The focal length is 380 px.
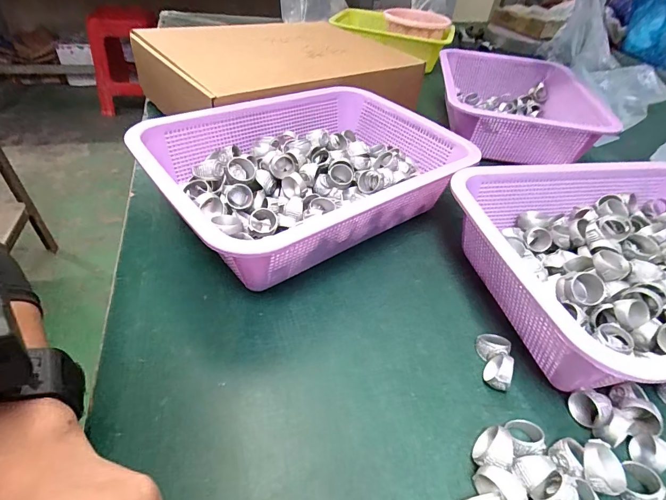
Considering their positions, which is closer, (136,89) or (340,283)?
(340,283)

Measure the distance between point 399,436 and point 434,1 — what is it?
113.1cm

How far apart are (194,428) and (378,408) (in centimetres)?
12.2

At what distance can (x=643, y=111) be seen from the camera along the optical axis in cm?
70.8

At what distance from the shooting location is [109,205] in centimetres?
139.4

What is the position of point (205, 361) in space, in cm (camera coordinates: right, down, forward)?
(-9.4, 8.2, 27.7)

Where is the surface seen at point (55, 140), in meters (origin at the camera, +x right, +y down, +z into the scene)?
(-1.237, -0.490, 1.682)

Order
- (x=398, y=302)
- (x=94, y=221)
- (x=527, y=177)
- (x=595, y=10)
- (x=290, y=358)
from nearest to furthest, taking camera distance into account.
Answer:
(x=290, y=358), (x=398, y=302), (x=527, y=177), (x=595, y=10), (x=94, y=221)

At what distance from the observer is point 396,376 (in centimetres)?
28.3

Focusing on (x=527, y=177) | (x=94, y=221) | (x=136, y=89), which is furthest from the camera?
(x=136, y=89)

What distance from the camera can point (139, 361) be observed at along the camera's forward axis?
0.884 feet

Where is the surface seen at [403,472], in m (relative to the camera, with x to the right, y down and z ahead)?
(0.044, 0.138, 0.234)

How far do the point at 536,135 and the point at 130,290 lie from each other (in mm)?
513

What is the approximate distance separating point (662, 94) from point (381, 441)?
89.8cm

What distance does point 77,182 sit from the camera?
56.29 inches

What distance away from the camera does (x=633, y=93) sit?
0.723 meters

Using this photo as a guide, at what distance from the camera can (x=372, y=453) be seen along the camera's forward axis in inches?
9.47

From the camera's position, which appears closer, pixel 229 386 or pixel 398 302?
pixel 229 386

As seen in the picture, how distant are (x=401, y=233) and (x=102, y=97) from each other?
1807 mm

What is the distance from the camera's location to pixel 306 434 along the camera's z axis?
24.5 centimetres

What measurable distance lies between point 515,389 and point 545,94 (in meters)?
0.590

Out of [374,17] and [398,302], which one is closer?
[398,302]

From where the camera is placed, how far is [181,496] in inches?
8.34
